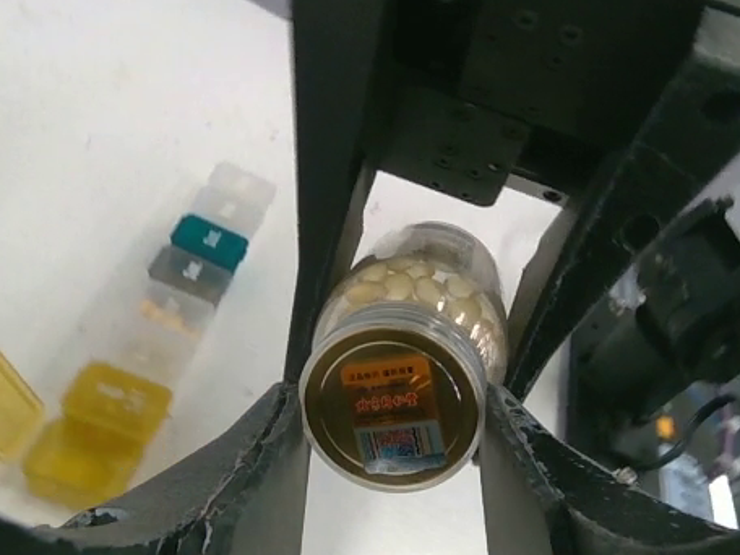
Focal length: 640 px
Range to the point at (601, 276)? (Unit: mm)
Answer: 149
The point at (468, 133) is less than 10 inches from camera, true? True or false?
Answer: True.
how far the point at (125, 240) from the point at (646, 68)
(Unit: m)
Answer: 0.307
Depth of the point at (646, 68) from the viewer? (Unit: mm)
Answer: 135
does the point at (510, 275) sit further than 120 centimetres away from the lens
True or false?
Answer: False.
